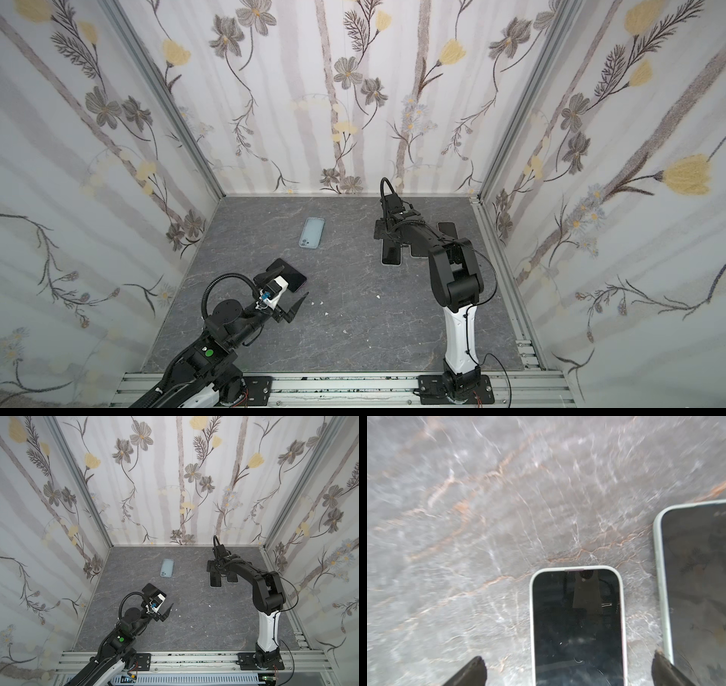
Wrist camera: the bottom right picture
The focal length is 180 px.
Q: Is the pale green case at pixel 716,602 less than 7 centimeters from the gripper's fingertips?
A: No
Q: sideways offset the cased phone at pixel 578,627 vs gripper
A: 1 centimeter right
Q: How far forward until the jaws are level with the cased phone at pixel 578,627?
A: 4 centimeters
